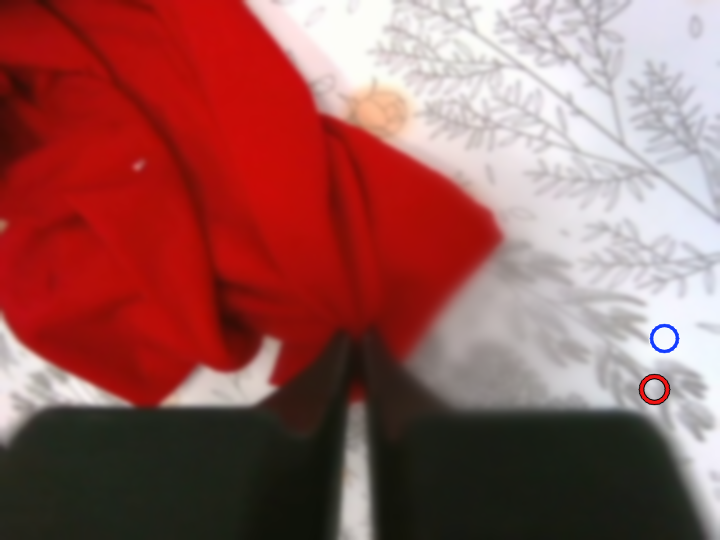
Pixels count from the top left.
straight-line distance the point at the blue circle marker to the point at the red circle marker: 0.020 m
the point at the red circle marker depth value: 0.159 m
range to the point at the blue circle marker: 0.154 m
